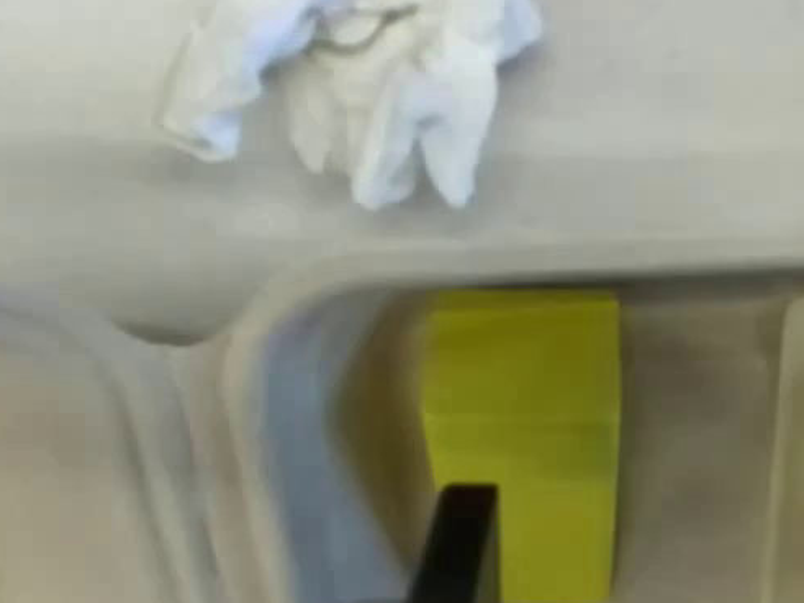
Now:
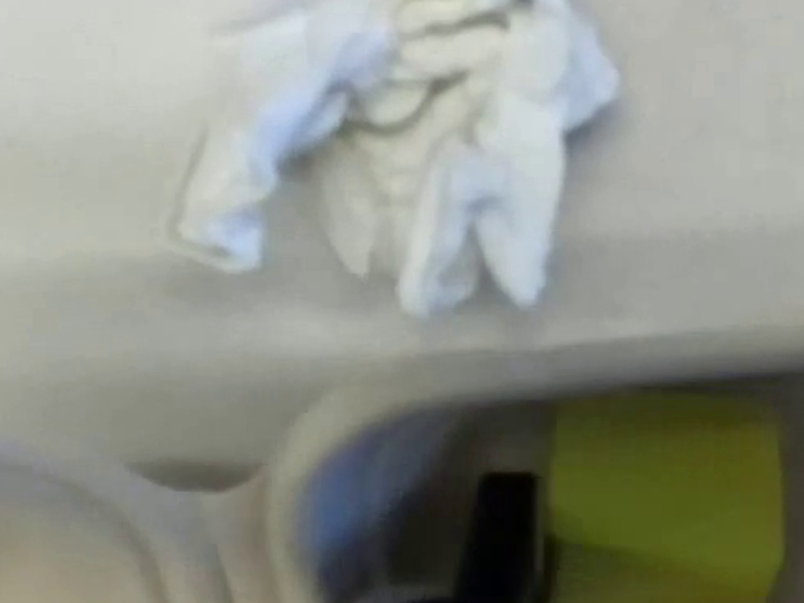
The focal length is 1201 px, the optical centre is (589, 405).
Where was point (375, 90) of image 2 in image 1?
[339, 16]
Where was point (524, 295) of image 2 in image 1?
[456, 199]
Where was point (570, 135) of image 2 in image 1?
[501, 68]
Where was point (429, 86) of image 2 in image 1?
[384, 15]
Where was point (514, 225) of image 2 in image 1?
[452, 140]
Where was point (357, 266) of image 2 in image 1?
[314, 163]
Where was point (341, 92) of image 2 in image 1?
[313, 17]
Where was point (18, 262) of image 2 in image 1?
out of view
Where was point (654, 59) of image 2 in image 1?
[571, 7]
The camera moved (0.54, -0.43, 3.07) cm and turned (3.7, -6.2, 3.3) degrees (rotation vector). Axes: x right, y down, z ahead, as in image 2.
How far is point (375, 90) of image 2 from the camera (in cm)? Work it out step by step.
In image 1: (339, 16)
Lens distortion: small
Without the rotation = (339, 16) rotated by (-3.7, 6.2, -3.3) degrees = (456, 117)
Shift in x = 456 - 375 = 81 px
Pixels from centre = 456 - 589 = -133 px
Depth = (focal length × move right - pixels from centre × move ahead) / shift = (1201 × 0.54 - (-133) × 3.07) / 81 = (648.54 - (-408.31)) / 81 = 1056.85 / 81 = 13.0 cm
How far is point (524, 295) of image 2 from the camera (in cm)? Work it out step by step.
In image 1: (456, 199)
Lens distortion: small
Without the rotation = (456, 199) rotated by (-3.7, 6.2, -3.3) degrees = (578, 283)
Shift in x = 578 - 524 = 54 px
Pixels from centre = 578 - 589 = -11 px
Depth = (focal length × move right - pixels from centre × move ahead) / shift = (1201 × 0.54 - (-11) × 3.07) / 54 = (648.54 - (-33.77)) / 54 = 682.31 / 54 = 12.6 cm
